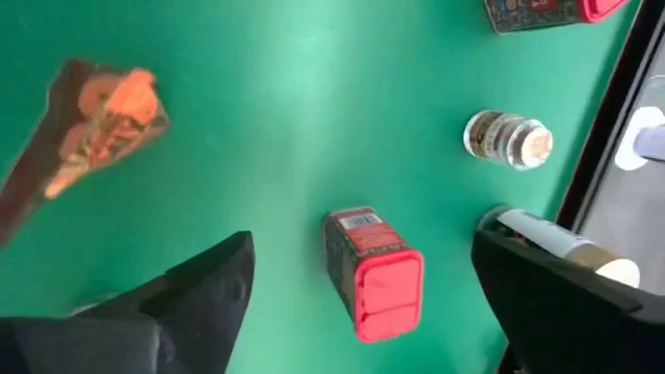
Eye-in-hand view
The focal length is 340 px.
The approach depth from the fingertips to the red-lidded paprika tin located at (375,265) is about 0.09 m.
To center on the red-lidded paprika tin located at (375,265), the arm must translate right.
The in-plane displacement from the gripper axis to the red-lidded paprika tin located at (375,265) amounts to 0.01 m to the right and 0.07 m down.
